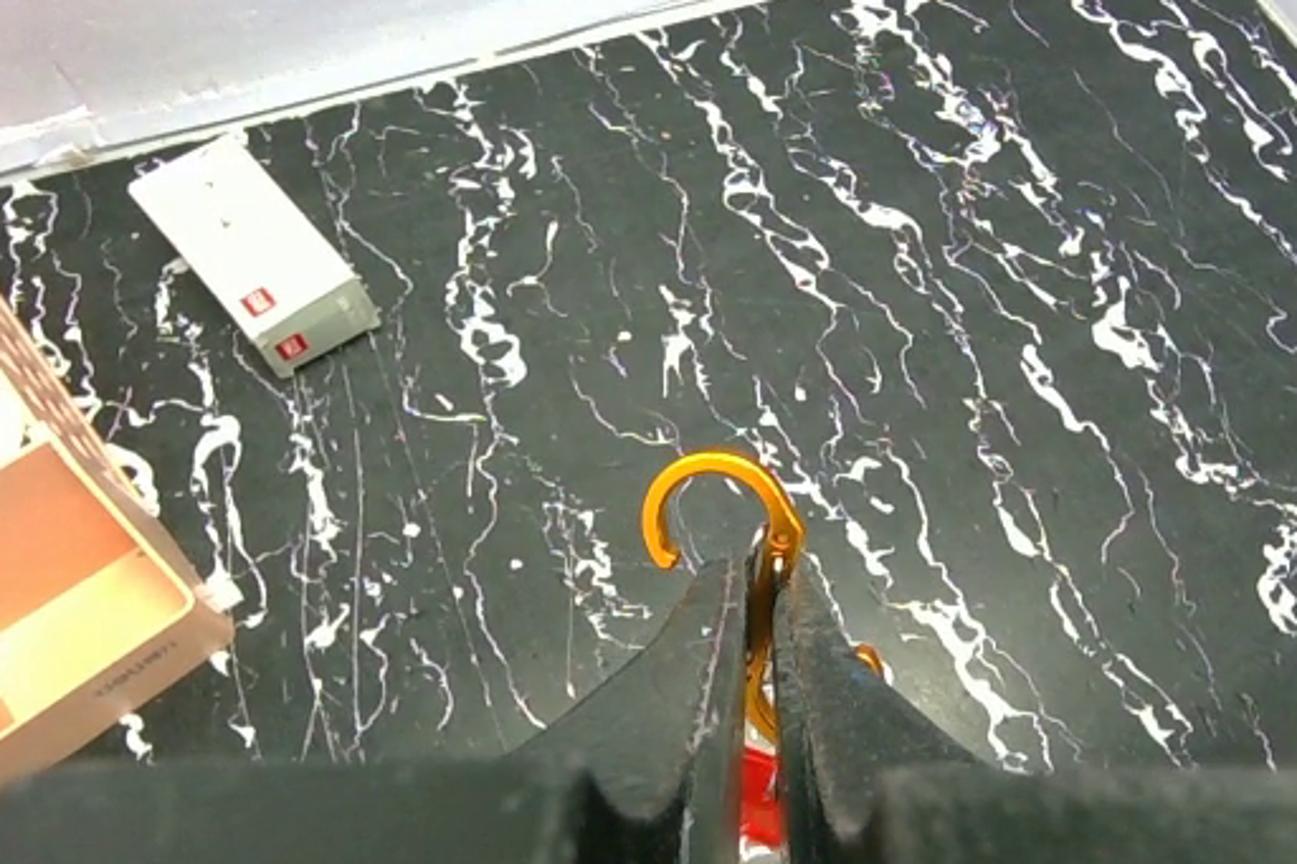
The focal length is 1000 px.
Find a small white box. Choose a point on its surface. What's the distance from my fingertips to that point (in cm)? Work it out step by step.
Where the fingertips would meet: at (760, 589), depth ≈ 14.9 cm
Small white box: at (279, 279), depth ≈ 44.2 cm
Ahead = object depth - fingertip depth = 44.2 - 14.9 = 29.3 cm
Right of the fingertips ≈ -21.9 cm
Down from the fingertips ≈ -10.1 cm
Distance = sqrt(ahead^2 + right^2 + down^2) = sqrt(29.3^2 + (-21.9)^2 + (-10.1)^2) = 37.9 cm
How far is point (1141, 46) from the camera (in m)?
0.61
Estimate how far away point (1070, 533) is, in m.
0.46
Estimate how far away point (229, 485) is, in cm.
43.4
